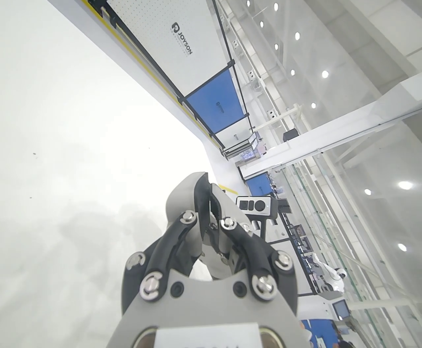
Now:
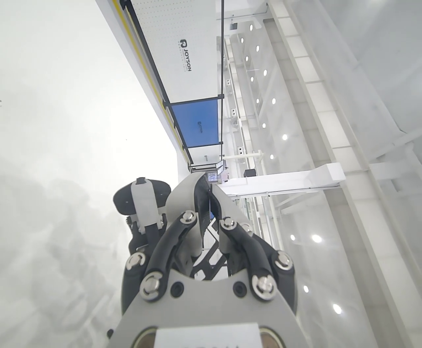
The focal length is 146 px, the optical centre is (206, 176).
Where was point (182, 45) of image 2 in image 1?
[175, 30]
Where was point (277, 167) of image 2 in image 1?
[324, 115]
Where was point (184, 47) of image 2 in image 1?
[177, 31]
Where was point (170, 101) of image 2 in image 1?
[184, 95]
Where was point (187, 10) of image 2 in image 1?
out of view
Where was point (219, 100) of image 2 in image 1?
[230, 68]
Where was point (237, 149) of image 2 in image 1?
[268, 114]
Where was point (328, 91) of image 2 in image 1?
out of view
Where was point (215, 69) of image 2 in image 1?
[216, 37]
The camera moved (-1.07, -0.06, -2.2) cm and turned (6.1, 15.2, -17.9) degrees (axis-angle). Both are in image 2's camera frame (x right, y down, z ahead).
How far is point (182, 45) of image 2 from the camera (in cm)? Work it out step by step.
Same point in image 1: (175, 30)
Lens distortion: small
Without the rotation = (175, 30) rotated by (-6.1, -15.2, 17.9) degrees = (181, 44)
Disparity in x = 181 - 182 = -1 px, too small to triangulate
Depth by eye: about 148.4 cm
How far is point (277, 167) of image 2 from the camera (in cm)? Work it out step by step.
Same point in image 1: (324, 115)
Lens distortion: small
Without the rotation = (324, 115) rotated by (-6.1, -15.2, 17.9) degrees = (277, 167)
Disparity in x = 277 - 277 = 0 px, too small to triangulate
Depth by eye: about 440.8 cm
